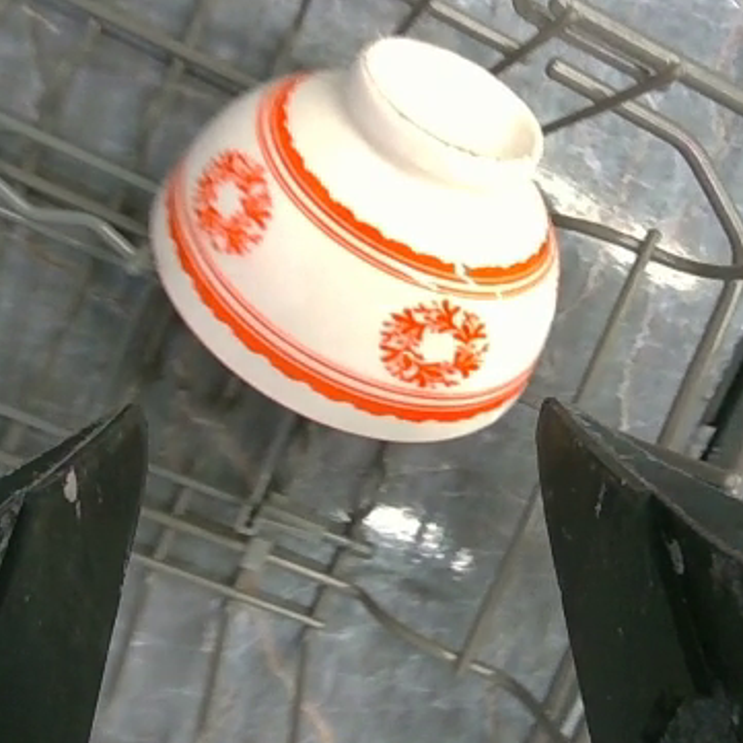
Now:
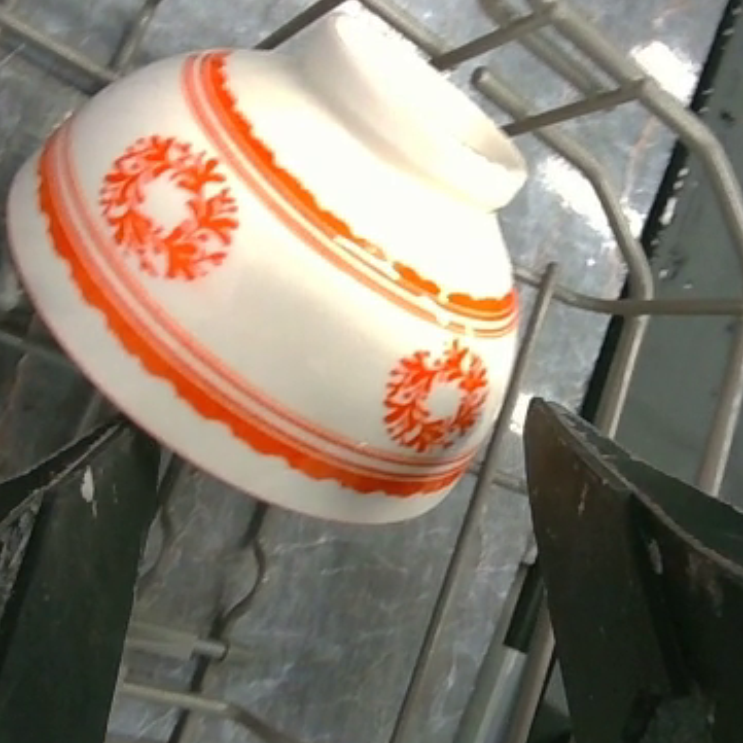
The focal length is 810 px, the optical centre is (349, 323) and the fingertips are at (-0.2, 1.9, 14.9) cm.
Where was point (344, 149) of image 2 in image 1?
[357, 154]
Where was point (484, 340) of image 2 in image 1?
[479, 301]
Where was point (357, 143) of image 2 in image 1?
[367, 149]
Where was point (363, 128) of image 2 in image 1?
[371, 137]
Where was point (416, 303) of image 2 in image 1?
[404, 272]
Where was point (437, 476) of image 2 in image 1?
[448, 408]
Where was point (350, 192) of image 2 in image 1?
[356, 188]
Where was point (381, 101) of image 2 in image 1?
[384, 118]
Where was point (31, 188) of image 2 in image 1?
[166, 188]
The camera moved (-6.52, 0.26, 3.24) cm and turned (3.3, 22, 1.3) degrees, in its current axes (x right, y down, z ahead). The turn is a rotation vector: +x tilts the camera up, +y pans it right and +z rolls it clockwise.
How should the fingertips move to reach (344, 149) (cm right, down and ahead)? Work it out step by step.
Match in image 1: (357, 154)
Lens distortion: small
Corrected for the turn = (357, 154) rotated by (-3.3, -22, -1.3) degrees = (29, 196)
Disparity in x = 29 - 344 = -315 px
Pixels from centre = 29 - 349 = -320 px
Depth = (focal length * move right - pixels from centre * move ahead) / disparity = (810 * (-6.52) - (-320) * 3.24) / (-315) = (-5281.2 - (-1036.8)) / (-315) = -4244.4 / (-315) = 13.5 cm
Right of the camera = (x - centre x) * depth / focal length = (344 - 349) * 13.5 / 810 = -0.1 cm
Down from the camera = (y - centre y) * depth / focal length = (149 - 323) * 13.5 / 810 = -2.9 cm
Offset = (right, down, depth) - fingertips = (-0.1, -2.9, 13.5) - (-0.2, 1.9, 14.9) = (0.1, -4.8, -1.4) cm
Would the fingertips close on that exact spot? no
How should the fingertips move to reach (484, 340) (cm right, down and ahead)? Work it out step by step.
Match in image 1: (479, 301)
Lens distortion: small
Corrected for the turn = (479, 301) rotated by (-3.3, -22, -1.3) degrees = (164, 349)
Disparity in x = 164 - 484 = -320 px
Pixels from centre = 164 - 349 = -185 px
Depth = (focal length * move right - pixels from centre * move ahead) / disparity = (810 * (-6.52) - (-185) * 3.24) / (-320) = (-5281.2 - (-599.4)) / (-320) = -4681.8 / (-320) = 14.6 cm
Right of the camera = (x - centre x) * depth / focal length = (484 - 349) * 14.6 / 810 = 2.4 cm
Down from the camera = (y - centre y) * depth / focal length = (340 - 323) * 14.6 / 810 = 0.3 cm
Offset = (right, down, depth) - fingertips = (2.4, 0.3, 14.6) - (-0.2, 1.9, 14.9) = (2.6, -1.6, -0.3) cm
Would the fingertips close on that exact spot? maybe
